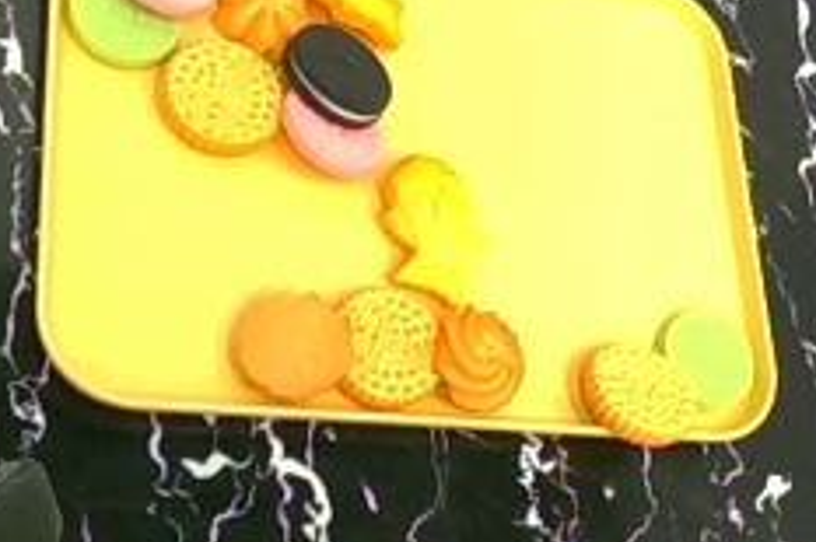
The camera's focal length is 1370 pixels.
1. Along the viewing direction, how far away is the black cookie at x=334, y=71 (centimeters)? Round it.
54 cm.
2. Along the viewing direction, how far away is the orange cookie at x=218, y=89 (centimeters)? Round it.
52 cm.
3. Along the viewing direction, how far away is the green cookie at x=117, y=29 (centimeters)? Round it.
52 cm.
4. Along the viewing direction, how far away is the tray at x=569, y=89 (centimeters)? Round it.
61 cm.
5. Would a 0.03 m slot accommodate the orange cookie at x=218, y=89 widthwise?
No.
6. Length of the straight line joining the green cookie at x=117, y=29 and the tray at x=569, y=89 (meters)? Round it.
0.20 m.
